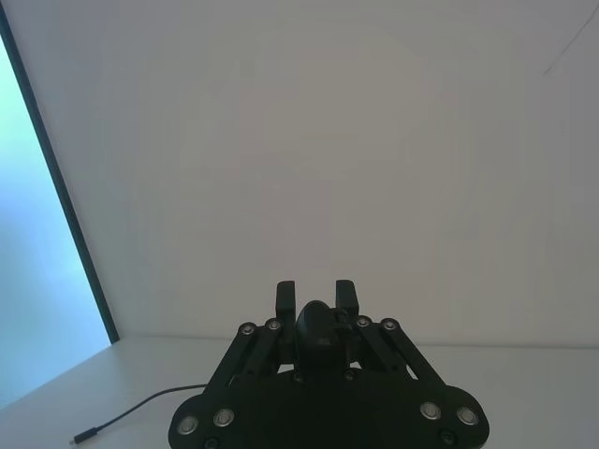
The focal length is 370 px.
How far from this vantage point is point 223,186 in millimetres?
667

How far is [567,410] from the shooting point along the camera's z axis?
40.1 centimetres

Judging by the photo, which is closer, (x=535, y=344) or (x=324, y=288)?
(x=535, y=344)

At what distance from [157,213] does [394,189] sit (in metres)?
0.480

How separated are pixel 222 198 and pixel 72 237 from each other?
0.456 metres

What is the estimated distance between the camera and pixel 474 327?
1.822 feet

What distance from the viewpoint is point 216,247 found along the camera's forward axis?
28.10 inches

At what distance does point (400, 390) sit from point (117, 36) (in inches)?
30.52

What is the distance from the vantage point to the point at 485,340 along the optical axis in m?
0.553

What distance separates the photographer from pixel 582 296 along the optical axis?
19.09 inches

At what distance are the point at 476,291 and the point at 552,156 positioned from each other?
0.687ft

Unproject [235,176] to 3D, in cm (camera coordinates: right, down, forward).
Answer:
(-11.6, -8.5, 65.0)

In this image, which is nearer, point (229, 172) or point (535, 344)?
point (535, 344)

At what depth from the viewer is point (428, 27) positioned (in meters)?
0.472

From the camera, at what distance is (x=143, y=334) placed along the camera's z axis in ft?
2.914

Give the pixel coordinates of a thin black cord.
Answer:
[86,435]

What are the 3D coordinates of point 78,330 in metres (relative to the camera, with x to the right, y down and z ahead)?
(-0.598, 0.285, 0.976)
